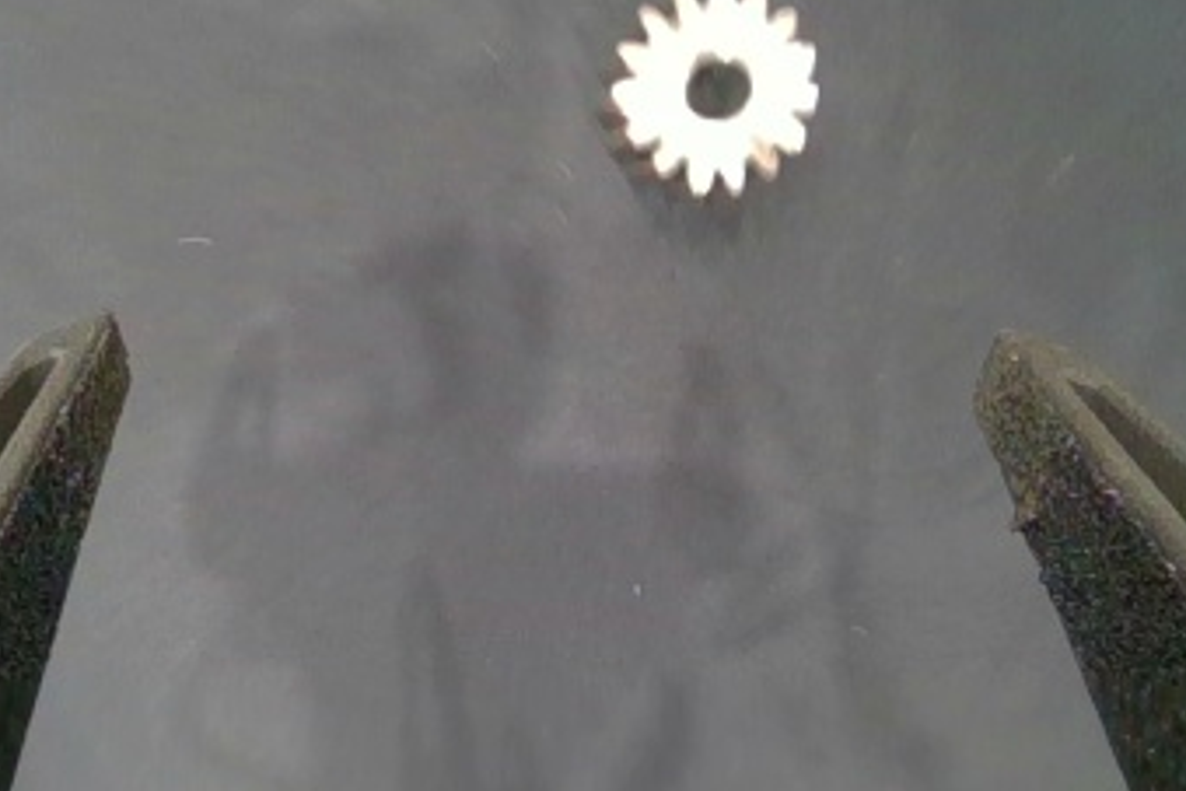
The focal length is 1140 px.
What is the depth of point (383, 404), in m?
0.266
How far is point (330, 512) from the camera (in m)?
0.269
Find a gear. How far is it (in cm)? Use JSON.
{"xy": [718, 92], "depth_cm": 24.5}
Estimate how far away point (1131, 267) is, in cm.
27.3
